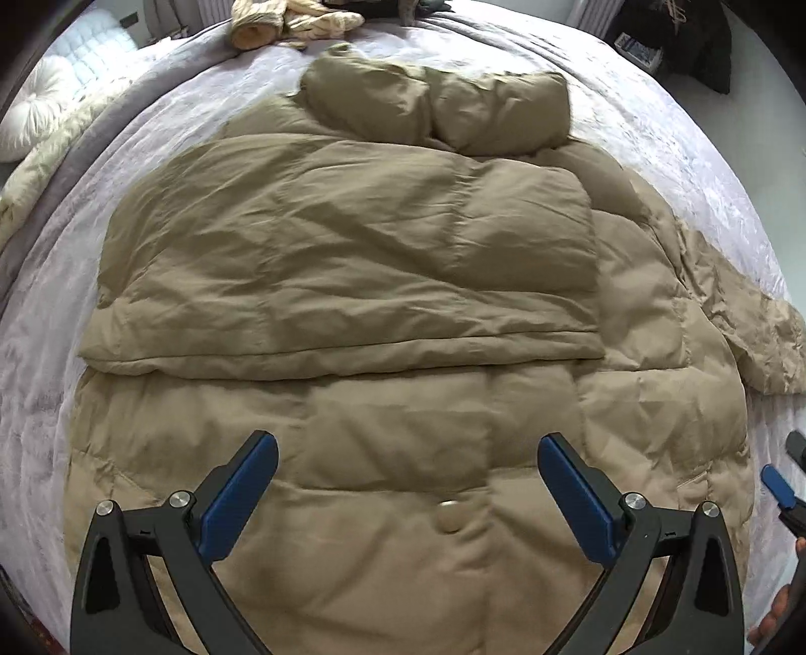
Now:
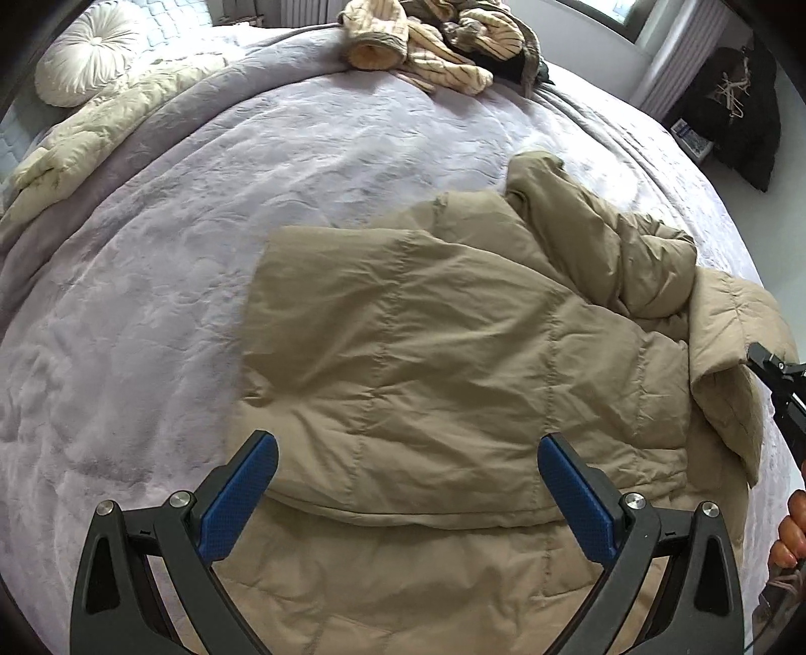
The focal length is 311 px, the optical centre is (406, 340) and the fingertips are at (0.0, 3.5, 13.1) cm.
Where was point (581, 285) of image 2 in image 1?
[365, 132]
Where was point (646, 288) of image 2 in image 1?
[473, 120]
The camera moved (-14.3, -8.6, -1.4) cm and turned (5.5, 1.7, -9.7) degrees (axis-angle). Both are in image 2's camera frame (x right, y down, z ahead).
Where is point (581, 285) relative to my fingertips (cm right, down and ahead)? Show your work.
Match in image 1: (365, 132)
Lens distortion: too large to triangulate
Estimated depth ≈ 20.6 cm
Right of the camera ≈ 13.3 cm
Down from the camera ≈ -4.1 cm
Offset = (right, down, depth) - fingertips = (13.3, -4.1, 20.6) - (0.0, 3.5, 13.1) = (13.3, -7.6, 7.5) cm
Between the fingers? no
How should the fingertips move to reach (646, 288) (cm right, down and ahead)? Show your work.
Match in image 1: (473, 120)
Lens distortion: too large to triangulate
Estimated depth ≈ 20.8 cm
Right of the camera ≈ 21.0 cm
Down from the camera ≈ -4.5 cm
Offset = (right, down, depth) - fingertips = (21.0, -4.5, 20.8) - (0.0, 3.5, 13.1) = (21.0, -8.0, 7.7) cm
Between the fingers? no
